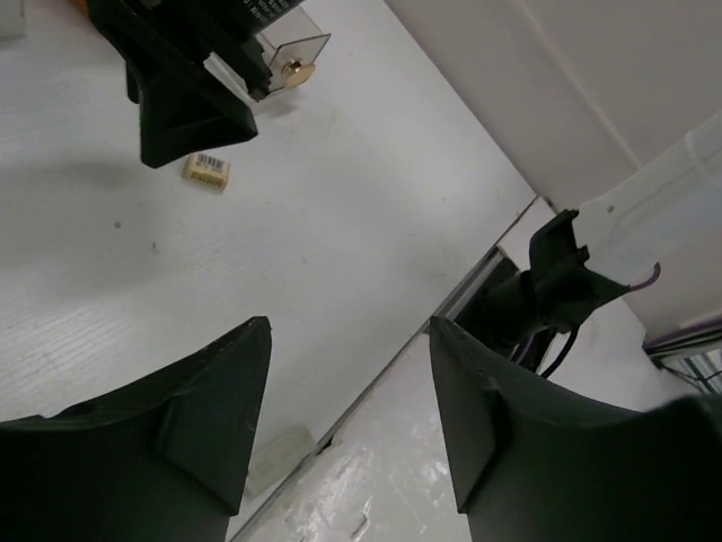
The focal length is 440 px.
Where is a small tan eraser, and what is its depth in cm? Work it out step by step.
Location: (207, 169)
Edges: (203, 183), (212, 157)
Size in the image = √((212 - 203)² + (183 - 157)²) = 28 px
Physical size ≈ 2.3 cm
Distance = focal length × physical size / size in the image = 440 × 2.3 / 28 = 36.1 cm
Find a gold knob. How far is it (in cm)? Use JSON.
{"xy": [297, 73], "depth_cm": 44.0}
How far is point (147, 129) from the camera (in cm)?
24.4
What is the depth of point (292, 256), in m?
0.375
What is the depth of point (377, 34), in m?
0.633
